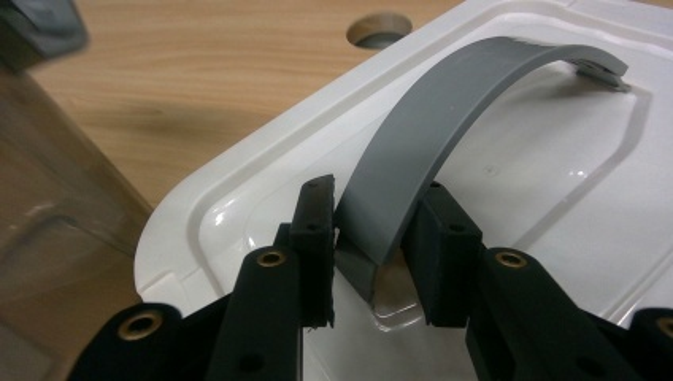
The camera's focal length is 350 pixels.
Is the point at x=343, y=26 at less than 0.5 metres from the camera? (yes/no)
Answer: yes
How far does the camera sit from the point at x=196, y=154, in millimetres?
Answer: 220
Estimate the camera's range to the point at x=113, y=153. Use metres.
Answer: 0.236
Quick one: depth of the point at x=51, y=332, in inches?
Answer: 6.5
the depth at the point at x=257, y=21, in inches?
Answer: 12.0
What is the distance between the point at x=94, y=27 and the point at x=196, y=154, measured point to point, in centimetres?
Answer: 26.3
